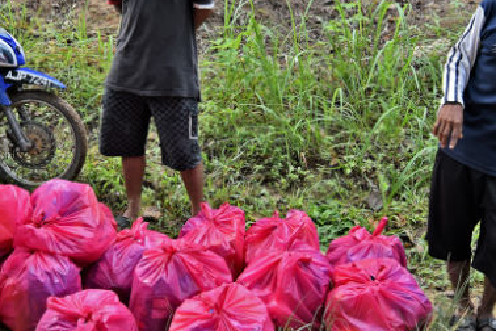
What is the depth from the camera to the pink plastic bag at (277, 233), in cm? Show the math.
Edges: (245, 242), (316, 227)
True size across the line of sight: about 32.2 cm
Size in pixels = sqrt((316 - 245)^2 + (242 - 227)^2) = 73 px
Focal length: about 660 px
Distance = focal length * true size / size in pixels = 660 * 32.2 / 73 = 291.1 cm
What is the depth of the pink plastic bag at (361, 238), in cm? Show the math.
Edges: (326, 252), (405, 252)
True size across the line of sight: about 35.3 cm
Size in pixels = 405 - 326 = 79 px
Distance = focal length * true size / size in pixels = 660 * 35.3 / 79 = 294.9 cm
